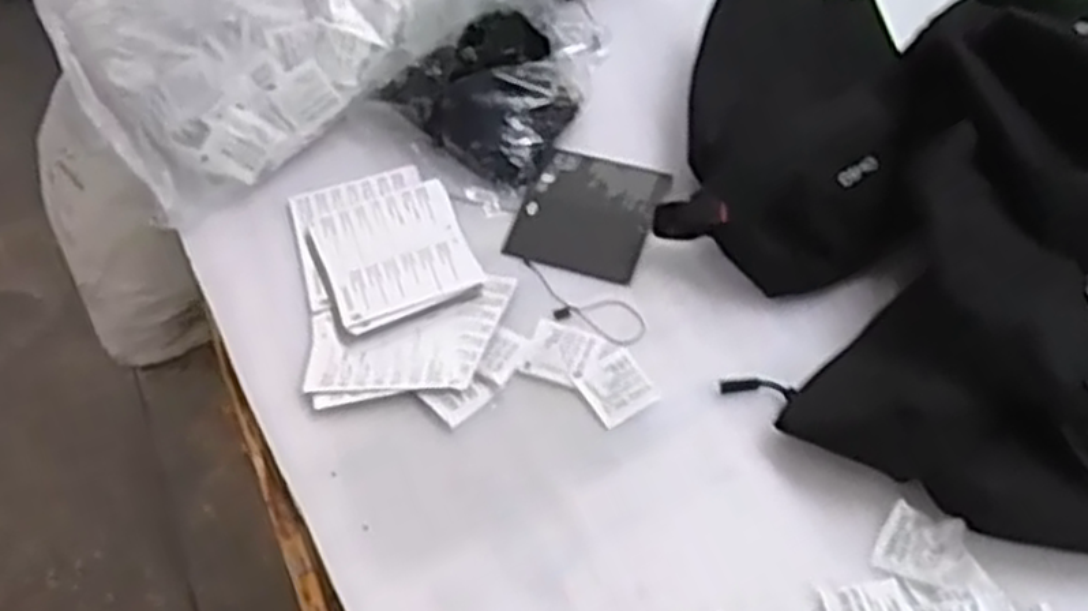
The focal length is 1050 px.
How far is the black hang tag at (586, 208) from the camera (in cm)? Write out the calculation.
Edges: (523, 197), (650, 231)
Real span ≈ 8.7 cm
Span in pixels = √((650 - 523)² + (231 - 197)²) = 131 px
Distance = focal length × real span / span in pixels = 1050 × 8.7 / 131 = 69.7 cm
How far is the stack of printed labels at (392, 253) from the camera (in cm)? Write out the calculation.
Edges: (303, 267), (453, 209)
Real span ≈ 10.6 cm
Span in pixels = √((453 - 303)² + (267 - 209)²) = 161 px
Distance = focal length × real span / span in pixels = 1050 × 10.6 / 161 = 69.1 cm
